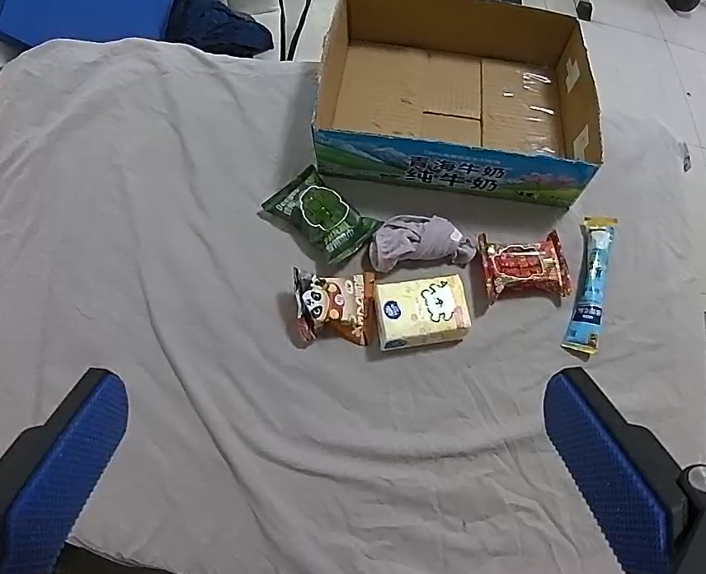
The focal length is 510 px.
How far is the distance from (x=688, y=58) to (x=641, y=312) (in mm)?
1829

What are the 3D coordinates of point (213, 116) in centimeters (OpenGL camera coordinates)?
(-19.3, 23.2, -64.8)

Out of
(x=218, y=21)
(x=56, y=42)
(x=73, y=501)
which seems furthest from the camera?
(x=218, y=21)

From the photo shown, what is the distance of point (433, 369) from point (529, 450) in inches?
5.67

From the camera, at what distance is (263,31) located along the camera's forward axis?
3.565 ft

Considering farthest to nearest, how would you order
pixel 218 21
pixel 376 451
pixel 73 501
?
pixel 218 21, pixel 376 451, pixel 73 501

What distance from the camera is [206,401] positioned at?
0.525 meters

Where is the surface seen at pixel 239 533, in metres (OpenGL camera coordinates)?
(-0.116, -0.265, -0.482)

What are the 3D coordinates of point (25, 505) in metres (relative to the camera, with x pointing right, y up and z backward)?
(-0.058, -0.042, -0.072)

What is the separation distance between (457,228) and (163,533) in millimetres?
491

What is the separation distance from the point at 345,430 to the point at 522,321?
23.5cm

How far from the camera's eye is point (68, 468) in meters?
0.089

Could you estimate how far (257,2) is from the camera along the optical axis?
1.109 meters

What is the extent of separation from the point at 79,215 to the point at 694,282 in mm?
837

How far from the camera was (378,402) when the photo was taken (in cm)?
53.2

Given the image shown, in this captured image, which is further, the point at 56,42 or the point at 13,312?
the point at 56,42

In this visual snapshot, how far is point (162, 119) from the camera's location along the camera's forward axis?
0.645 meters

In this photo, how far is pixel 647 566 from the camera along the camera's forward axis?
0.071m

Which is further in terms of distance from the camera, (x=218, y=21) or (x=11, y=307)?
(x=218, y=21)

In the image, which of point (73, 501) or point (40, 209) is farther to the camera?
point (40, 209)

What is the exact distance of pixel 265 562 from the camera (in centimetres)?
47.2

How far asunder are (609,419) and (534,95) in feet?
2.244

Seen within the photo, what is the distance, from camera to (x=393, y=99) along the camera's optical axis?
0.659 metres
